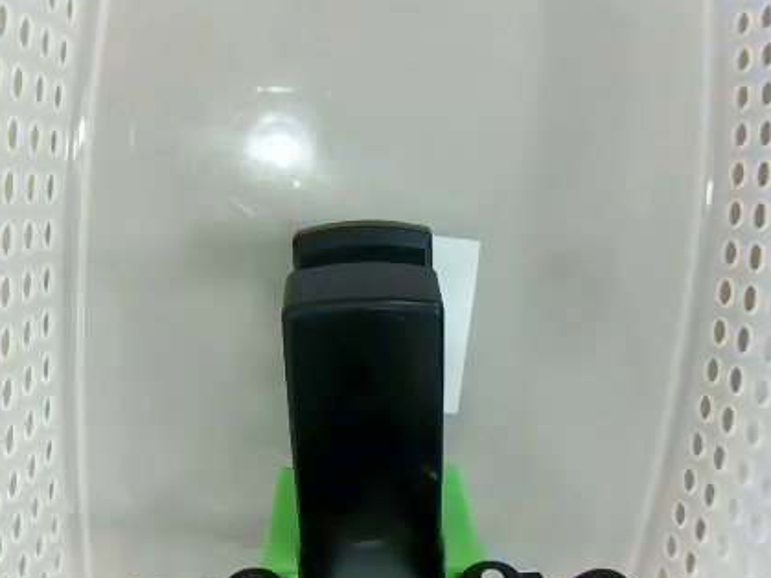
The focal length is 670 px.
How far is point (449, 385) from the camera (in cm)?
19.1
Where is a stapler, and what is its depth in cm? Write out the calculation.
Location: (361, 400)
Endpoints: (292, 467), (441, 466)
Apparent size = sqrt((441 - 292)^2 + (467 - 466)^2) = 149 px
Real size: about 2.5 cm
Distance from the camera = focal length * real size / apparent size = 670 * 2.5 / 149 = 11.2 cm
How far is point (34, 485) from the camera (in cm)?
16.1
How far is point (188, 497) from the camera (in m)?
0.190
